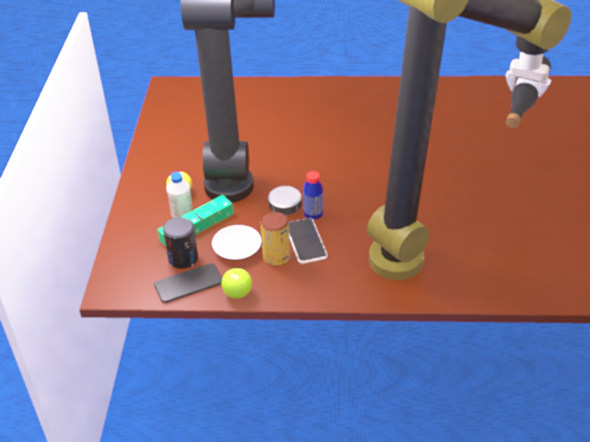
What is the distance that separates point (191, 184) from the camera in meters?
2.26

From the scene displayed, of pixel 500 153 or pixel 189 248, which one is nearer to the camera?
pixel 189 248

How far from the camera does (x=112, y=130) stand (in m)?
4.08

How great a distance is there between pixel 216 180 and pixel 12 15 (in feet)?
10.69

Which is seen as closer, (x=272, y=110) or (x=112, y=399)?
(x=272, y=110)

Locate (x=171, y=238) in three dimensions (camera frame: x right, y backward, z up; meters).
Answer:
(-0.291, -2.006, -0.040)

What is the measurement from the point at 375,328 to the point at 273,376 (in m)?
0.42

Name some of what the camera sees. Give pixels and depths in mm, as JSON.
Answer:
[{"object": "can", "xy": [275, 238], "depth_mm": 2010}]

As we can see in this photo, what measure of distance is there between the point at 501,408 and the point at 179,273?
52.33 inches

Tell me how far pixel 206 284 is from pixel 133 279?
183 mm

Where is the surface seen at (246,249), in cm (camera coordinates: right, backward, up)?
(-12.0, -211.5, -7.0)

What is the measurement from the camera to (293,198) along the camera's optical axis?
220.7 cm

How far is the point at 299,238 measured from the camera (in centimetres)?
213.1

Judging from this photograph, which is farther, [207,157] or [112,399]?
[112,399]

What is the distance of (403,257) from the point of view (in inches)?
77.75

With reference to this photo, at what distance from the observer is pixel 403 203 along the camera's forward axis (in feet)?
6.25

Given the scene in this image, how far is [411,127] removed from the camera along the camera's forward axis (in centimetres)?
178.0

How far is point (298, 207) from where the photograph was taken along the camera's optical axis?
221.1 cm
